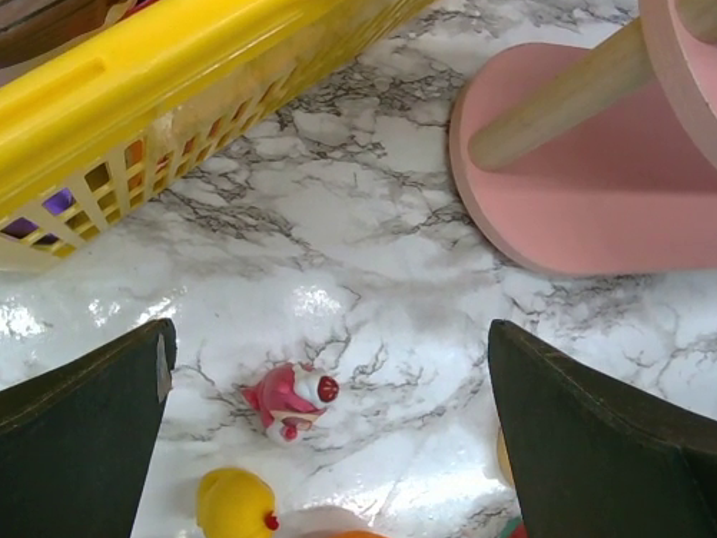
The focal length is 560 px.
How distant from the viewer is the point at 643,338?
1.474 ft

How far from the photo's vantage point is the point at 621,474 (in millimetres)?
77

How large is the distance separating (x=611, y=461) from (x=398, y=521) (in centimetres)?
30.7

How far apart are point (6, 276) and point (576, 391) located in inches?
12.12

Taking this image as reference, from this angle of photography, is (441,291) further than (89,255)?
Yes

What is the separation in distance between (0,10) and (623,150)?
0.424 metres

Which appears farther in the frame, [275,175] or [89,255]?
[275,175]

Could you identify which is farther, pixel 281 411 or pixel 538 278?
pixel 538 278

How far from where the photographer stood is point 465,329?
39.4cm

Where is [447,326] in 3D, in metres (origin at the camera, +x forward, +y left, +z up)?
(0.389, -0.061, -0.040)

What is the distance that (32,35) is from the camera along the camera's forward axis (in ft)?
0.429

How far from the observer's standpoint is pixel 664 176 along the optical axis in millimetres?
446

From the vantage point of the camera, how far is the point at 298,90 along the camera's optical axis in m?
0.348

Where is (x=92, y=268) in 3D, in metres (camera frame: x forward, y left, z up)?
(0.316, 0.152, 0.000)

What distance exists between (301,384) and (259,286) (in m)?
0.083

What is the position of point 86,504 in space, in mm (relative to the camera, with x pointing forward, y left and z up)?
(102, 50, -43)

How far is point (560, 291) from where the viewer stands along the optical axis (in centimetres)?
42.8

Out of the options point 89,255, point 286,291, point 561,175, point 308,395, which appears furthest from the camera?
point 561,175

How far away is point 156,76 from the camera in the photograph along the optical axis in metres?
0.106

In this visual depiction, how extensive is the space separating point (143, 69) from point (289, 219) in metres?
0.259

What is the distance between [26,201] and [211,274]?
0.232 metres

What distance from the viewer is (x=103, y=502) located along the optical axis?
0.109 m

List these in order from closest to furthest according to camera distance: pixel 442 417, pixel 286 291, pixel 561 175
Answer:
pixel 286 291 → pixel 442 417 → pixel 561 175
